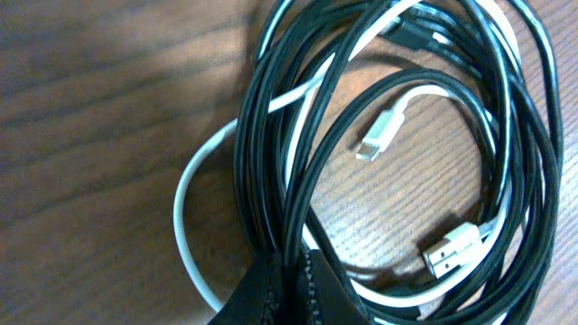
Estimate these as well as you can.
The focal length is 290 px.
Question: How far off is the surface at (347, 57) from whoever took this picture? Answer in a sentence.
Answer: The camera's distance to the surface at (347, 57) comes out to 0.098 m.

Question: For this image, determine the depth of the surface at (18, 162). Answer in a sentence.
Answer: Relative to the camera, the surface at (18, 162) sits at a depth of 0.087 m.

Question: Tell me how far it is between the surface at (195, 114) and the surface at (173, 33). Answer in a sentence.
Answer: A string stretched from the surface at (195, 114) to the surface at (173, 33) would measure 0.028 m.

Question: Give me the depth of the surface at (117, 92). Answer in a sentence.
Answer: In this image, the depth of the surface at (117, 92) is roughly 0.095 m.

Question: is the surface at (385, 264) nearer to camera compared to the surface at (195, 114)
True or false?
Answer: False.

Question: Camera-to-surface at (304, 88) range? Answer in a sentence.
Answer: The image puts the surface at (304, 88) at a depth of 0.101 m.

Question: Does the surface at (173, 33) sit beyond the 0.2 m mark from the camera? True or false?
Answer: False.

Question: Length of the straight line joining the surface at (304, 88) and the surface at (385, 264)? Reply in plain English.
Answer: Straight-line distance, the surface at (304, 88) to the surface at (385, 264): 0.080 m.

